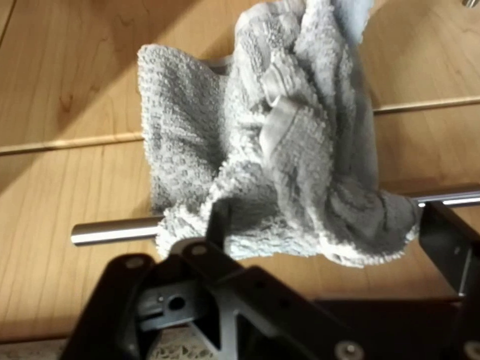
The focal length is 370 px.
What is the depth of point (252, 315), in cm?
8.4
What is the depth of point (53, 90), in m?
0.278
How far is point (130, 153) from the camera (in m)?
0.245
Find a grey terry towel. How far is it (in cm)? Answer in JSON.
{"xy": [295, 138], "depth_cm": 15.8}
